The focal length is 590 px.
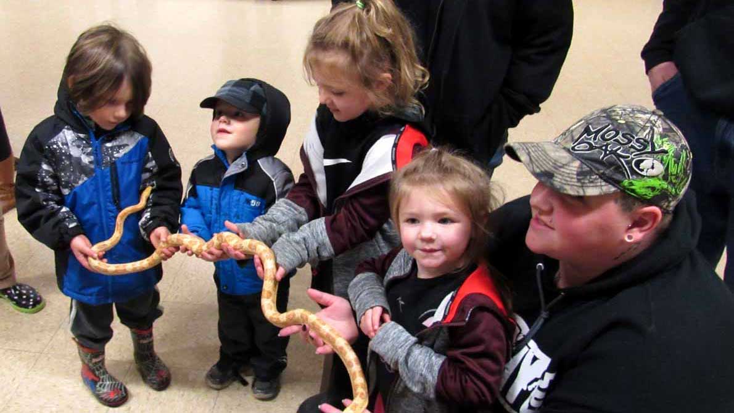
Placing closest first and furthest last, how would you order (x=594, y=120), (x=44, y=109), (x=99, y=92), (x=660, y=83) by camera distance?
(x=594, y=120) < (x=99, y=92) < (x=660, y=83) < (x=44, y=109)

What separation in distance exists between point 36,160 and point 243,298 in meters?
0.75

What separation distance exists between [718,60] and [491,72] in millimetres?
660

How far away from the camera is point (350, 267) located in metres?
1.65

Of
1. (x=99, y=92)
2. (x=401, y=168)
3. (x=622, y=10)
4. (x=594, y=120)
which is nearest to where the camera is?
(x=594, y=120)

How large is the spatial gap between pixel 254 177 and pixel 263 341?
613 mm

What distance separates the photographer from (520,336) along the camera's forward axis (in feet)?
3.86

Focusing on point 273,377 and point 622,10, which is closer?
point 273,377

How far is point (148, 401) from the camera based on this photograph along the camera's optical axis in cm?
217

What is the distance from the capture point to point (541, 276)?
1.18m

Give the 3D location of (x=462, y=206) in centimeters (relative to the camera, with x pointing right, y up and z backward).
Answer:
(20, 0, -124)

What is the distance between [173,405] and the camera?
7.11ft

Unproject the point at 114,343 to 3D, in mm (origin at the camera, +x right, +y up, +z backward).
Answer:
(-1017, -553, -2389)

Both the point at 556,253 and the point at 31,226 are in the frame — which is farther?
the point at 31,226

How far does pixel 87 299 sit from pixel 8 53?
4055mm

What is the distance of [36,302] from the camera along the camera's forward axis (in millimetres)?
2512

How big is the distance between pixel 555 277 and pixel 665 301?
0.78 feet

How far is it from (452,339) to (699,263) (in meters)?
0.46

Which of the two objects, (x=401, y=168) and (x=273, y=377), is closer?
(x=401, y=168)

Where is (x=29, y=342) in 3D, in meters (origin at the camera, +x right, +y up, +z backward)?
(-1.34, -0.54, -2.36)

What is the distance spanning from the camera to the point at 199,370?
2312 millimetres

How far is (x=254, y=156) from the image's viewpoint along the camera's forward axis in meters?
1.82

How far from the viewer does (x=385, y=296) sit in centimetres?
136
